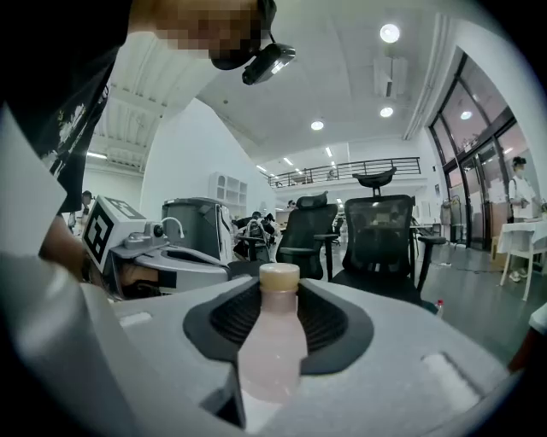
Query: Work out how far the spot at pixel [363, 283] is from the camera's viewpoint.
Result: 62.5 centimetres
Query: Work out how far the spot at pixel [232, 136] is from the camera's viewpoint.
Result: 314.0 centimetres
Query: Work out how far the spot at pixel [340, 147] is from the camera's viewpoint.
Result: 618.8 centimetres
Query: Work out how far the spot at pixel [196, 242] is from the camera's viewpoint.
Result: 111.7 centimetres
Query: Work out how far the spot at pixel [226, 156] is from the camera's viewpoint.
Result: 297.3 centimetres
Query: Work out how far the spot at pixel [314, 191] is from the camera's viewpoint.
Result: 569.8 centimetres
